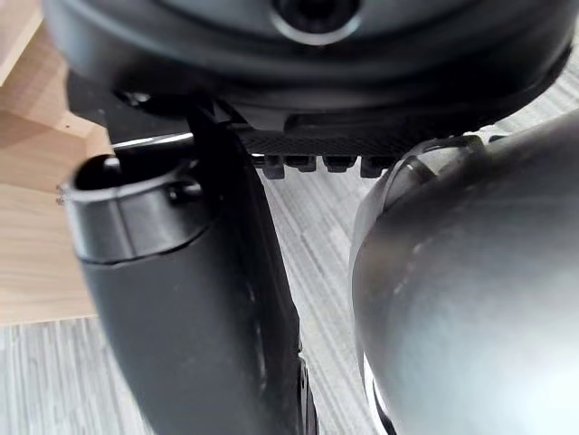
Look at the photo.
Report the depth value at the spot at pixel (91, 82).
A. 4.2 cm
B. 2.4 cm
A
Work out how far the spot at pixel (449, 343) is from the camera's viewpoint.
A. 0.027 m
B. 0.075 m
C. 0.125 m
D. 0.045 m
D
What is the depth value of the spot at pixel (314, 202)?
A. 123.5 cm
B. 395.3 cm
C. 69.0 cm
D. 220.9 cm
C
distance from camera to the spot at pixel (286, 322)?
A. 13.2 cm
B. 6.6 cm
B
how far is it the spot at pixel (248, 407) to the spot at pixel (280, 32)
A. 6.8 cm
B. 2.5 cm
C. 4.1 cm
A
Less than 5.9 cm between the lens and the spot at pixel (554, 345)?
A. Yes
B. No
A
